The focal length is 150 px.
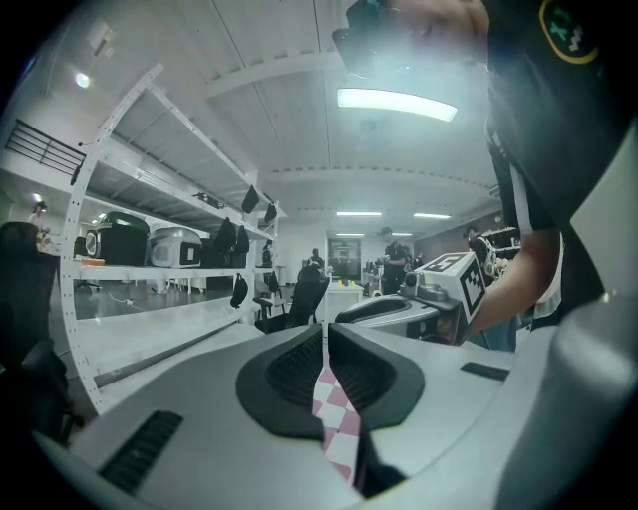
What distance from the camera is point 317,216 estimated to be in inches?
196.11

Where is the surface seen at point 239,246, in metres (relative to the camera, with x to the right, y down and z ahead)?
(-0.713, -0.064, 1.255)

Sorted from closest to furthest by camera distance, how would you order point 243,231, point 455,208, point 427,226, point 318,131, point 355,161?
point 243,231, point 318,131, point 355,161, point 455,208, point 427,226

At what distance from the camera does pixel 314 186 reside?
3404mm

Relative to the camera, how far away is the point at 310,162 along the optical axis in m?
2.637

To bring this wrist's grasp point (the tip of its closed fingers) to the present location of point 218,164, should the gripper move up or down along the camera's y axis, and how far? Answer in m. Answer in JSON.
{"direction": "up", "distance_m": 0.813}

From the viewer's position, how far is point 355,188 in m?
3.394

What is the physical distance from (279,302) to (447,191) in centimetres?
456.1

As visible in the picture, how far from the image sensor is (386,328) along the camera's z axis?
14.0 centimetres

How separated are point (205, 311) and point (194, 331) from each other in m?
0.483

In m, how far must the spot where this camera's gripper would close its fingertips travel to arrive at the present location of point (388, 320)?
0.075

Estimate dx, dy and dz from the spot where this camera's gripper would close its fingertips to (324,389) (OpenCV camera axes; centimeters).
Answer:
(1.2, 48.2, 36.0)

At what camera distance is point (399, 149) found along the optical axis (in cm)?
206.5

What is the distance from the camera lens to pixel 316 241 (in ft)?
16.645

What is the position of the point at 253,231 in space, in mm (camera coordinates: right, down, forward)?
(-711, -239, 1542)

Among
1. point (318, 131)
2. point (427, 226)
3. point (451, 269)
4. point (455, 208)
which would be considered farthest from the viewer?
point (427, 226)

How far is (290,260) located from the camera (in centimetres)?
507.9

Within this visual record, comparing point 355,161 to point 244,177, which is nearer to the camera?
point 244,177

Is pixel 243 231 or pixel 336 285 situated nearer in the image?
pixel 243 231

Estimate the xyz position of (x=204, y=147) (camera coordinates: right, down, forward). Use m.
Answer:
(-0.840, -0.778, 0.808)

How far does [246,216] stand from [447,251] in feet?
20.502

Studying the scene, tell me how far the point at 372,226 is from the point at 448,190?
8.791ft

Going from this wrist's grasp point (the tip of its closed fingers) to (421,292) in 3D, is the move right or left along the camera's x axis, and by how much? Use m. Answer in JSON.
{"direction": "right", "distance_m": 0.134}

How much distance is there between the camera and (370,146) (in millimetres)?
2116

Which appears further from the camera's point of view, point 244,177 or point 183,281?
point 183,281

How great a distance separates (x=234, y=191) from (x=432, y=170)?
352.3 centimetres

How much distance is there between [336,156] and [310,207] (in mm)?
2344
